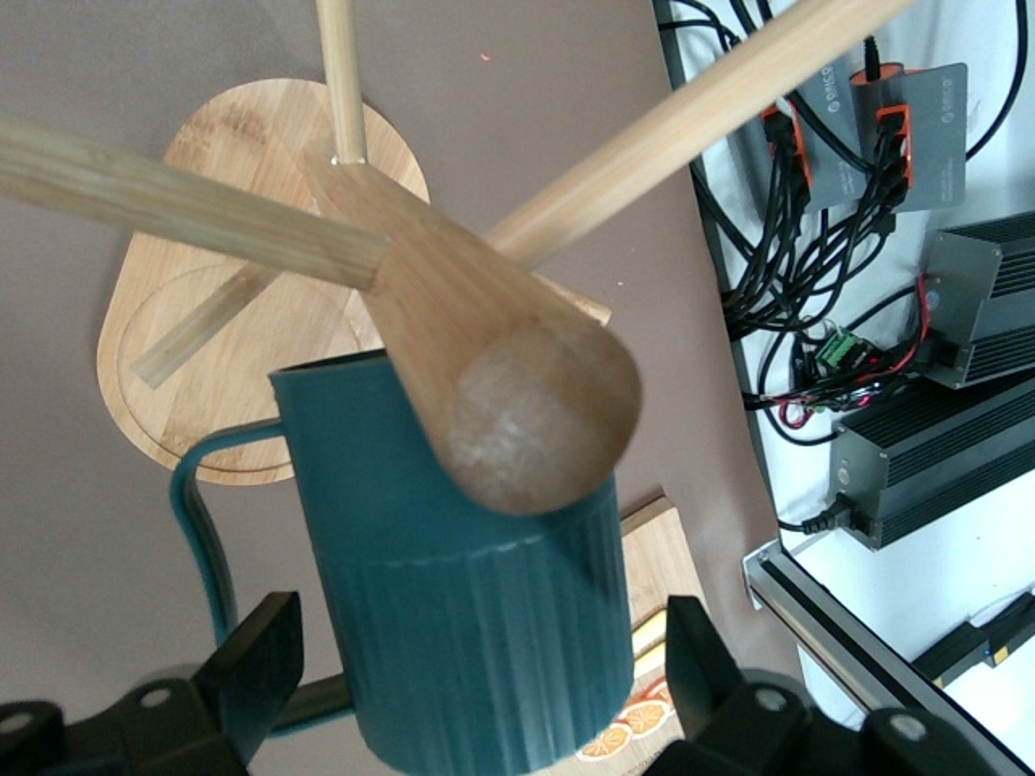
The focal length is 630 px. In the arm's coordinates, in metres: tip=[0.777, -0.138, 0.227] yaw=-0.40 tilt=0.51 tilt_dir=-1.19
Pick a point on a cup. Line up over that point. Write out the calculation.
Cup: pixel (479, 621)
Spot straight below the gripper: (483, 631)
Error right in the image ≈ -0.008 m
Error up in the image ≈ 0.031 m
Image right, in the arm's axes = (cos(yaw), sin(yaw)) = (cos(-0.40), sin(-0.40)) = (0.921, -0.389)
Image up, in the arm's axes = (-sin(yaw), cos(yaw)) = (0.389, 0.921)
Move = error right · image right + error up · image up = -0.008 · (0.921, -0.389) + 0.031 · (0.389, 0.921) = (0.005, 0.032) m
Target = tip + move = (0.777, -0.138) + (0.005, 0.032) = (0.782, -0.106) m
Length of the move = √(0.005² + 0.032²) = 0.032 m
Lined up to begin with (within 0.02 m)? 0.032 ≥ 0.02, so no
